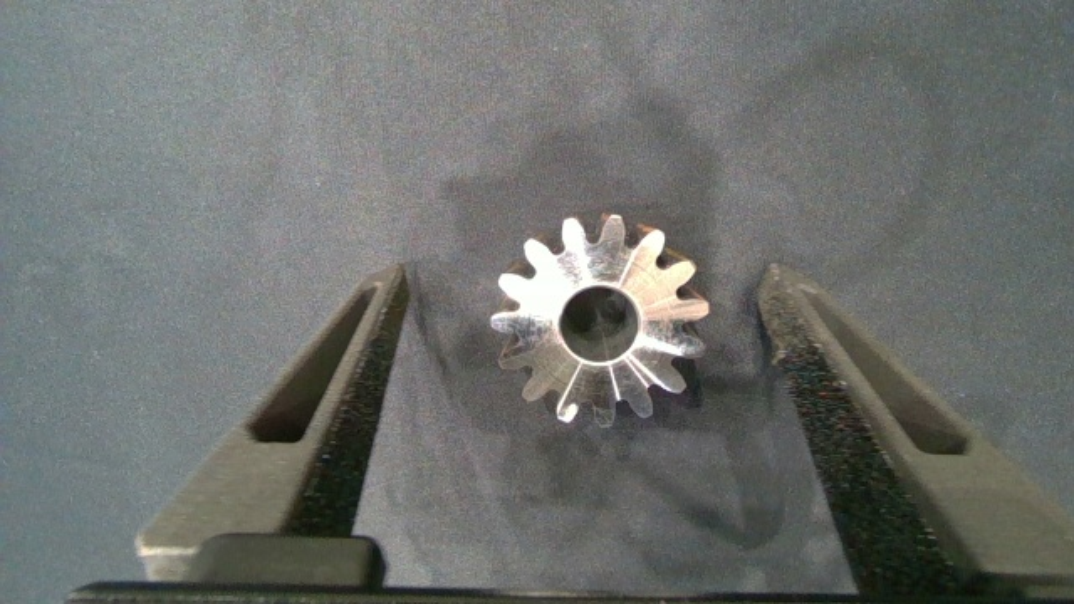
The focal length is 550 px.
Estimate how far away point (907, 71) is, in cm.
11.6
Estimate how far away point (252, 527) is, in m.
0.06
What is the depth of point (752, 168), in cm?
12.2
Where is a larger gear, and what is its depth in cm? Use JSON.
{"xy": [598, 319], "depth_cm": 11.4}
